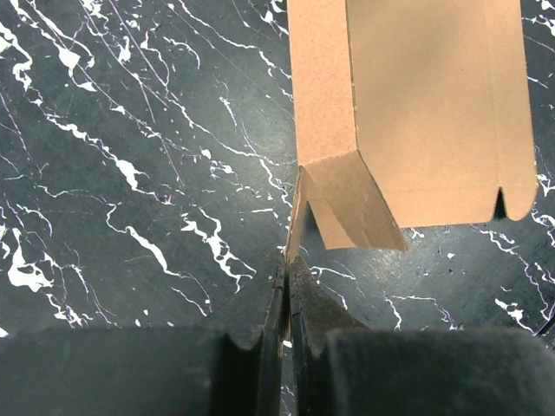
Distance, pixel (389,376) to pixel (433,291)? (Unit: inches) I'd say 12.0 inches.
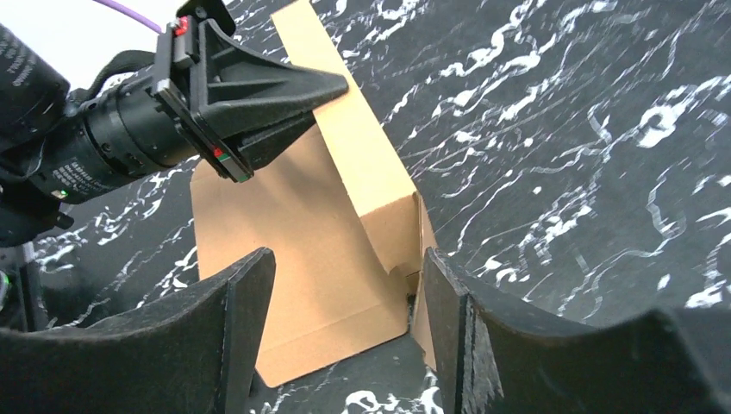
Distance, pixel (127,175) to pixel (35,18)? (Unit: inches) I'd say 16.7 inches.
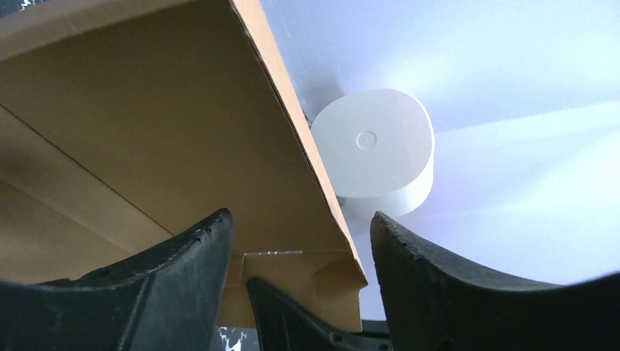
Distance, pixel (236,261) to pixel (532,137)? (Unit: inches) I'd say 32.5 inches.
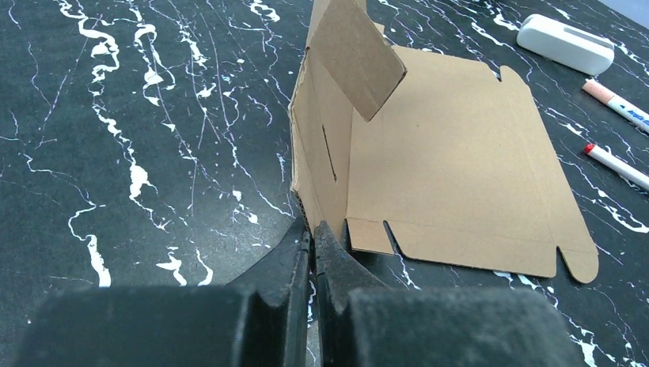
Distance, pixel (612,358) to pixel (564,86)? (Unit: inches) I'd say 11.7 inches.
